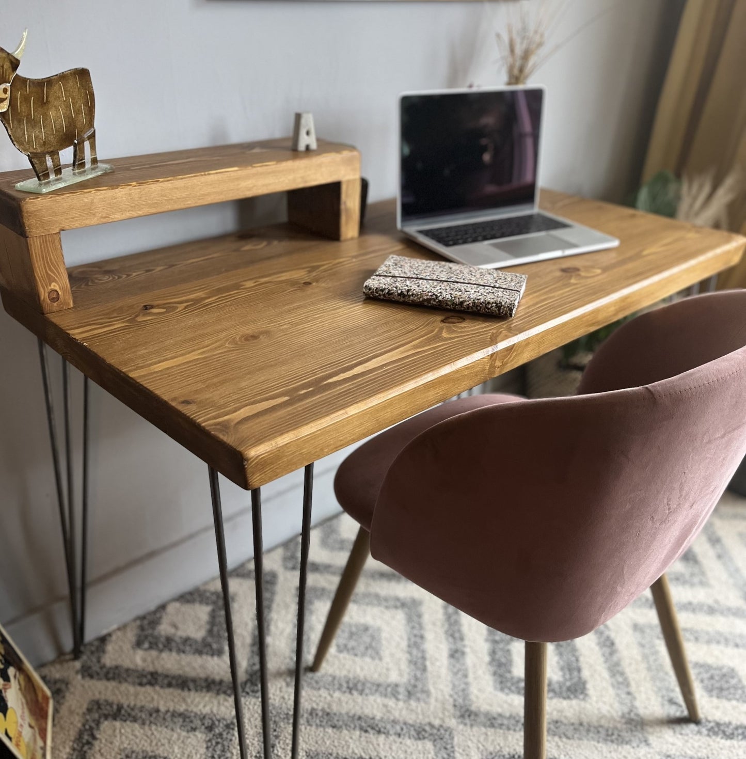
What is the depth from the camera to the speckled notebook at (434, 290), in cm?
97.7
